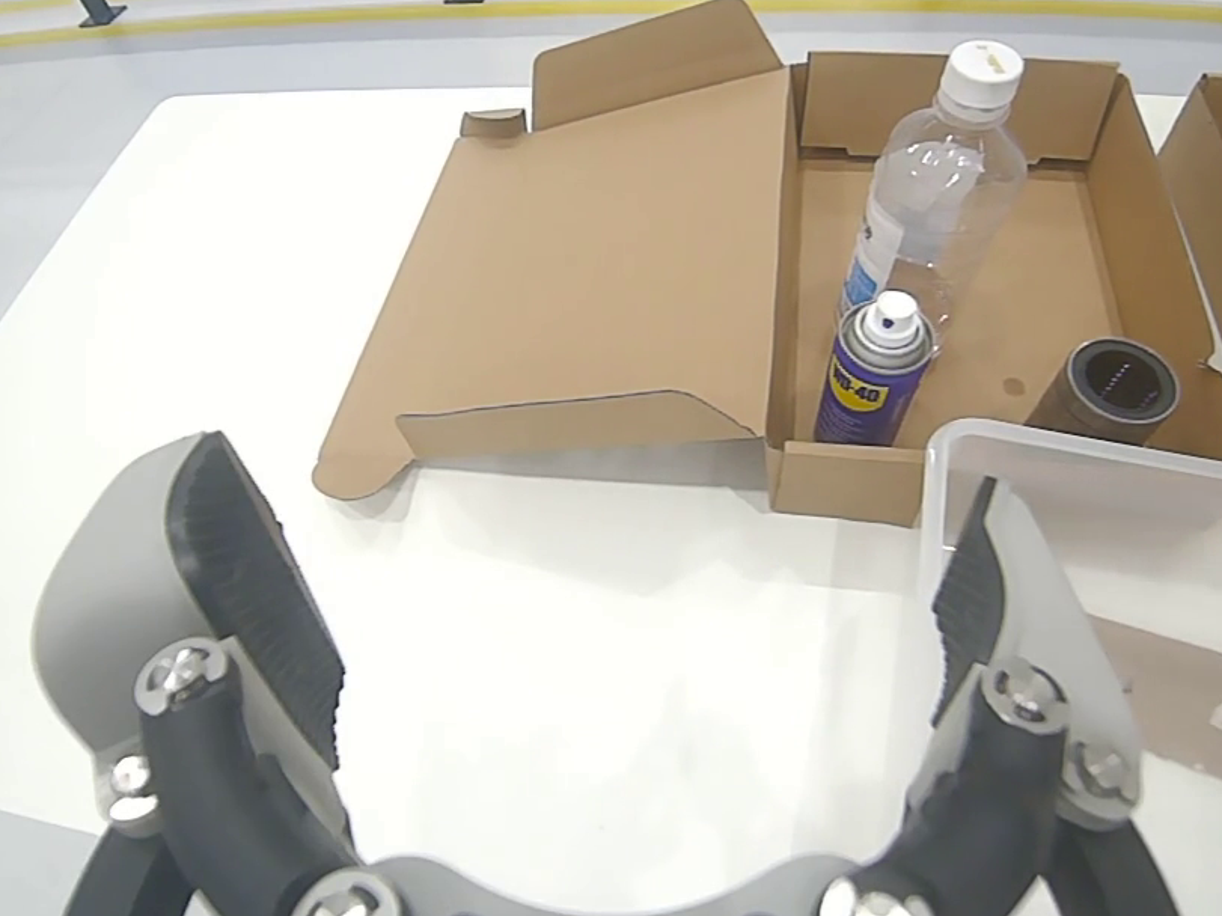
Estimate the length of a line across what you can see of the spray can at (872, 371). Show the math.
Real size: about 4.1 cm
Edges: (831, 352), (914, 392)
Size in the image = sqrt((914 - 831)^2 + (392 - 352)^2) = 92 px
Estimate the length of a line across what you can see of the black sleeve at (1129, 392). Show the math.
Real size: about 5.5 cm
Edges: (1054, 379), (1178, 401)
Size in the image = sqrt((1178 - 1054)^2 + (401 - 379)^2) = 126 px
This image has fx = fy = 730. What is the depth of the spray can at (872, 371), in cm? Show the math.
Depth = focal length * real size / size in the image = 730 * 4.1 / 92 = 32.5 cm
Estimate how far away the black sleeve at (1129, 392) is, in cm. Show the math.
Depth = focal length * real size / size in the image = 730 * 5.5 / 126 = 31.9 cm
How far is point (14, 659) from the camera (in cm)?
39.6
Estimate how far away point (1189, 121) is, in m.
0.449
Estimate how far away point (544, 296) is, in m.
0.454
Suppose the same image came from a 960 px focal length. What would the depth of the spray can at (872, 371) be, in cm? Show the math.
Depth = focal length * real size / size in the image = 960 * 4.1 / 92 = 42.8 cm
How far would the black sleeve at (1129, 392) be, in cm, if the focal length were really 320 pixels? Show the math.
Depth = focal length * real size / size in the image = 320 * 5.5 / 126 = 14.0 cm
